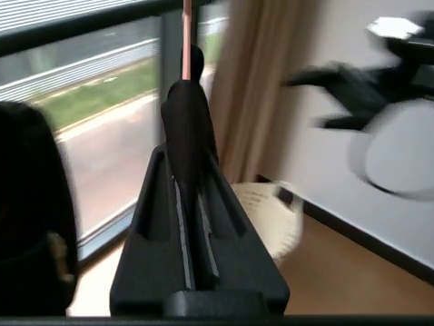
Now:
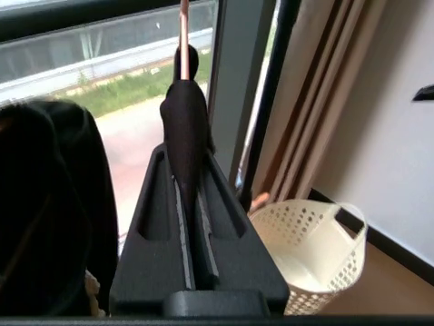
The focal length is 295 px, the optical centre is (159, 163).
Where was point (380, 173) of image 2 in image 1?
[312, 155]
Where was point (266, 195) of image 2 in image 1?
hidden
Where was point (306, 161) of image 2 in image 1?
[250, 150]
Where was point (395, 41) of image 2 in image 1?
[307, 43]
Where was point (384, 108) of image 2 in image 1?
[307, 99]
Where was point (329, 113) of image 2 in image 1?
[263, 106]
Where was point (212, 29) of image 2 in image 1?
[154, 41]
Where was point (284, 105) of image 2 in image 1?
[225, 103]
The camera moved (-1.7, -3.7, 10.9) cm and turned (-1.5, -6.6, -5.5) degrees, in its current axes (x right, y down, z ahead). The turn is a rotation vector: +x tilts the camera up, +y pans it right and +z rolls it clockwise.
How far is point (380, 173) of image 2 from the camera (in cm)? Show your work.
Same point in image 1: (312, 155)
Lens distortion: too large to triangulate
Depth ≈ 115.8 cm
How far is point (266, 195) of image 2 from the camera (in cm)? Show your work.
Same point in image 1: hidden, so can't triangulate
Depth ≈ 132.5 cm
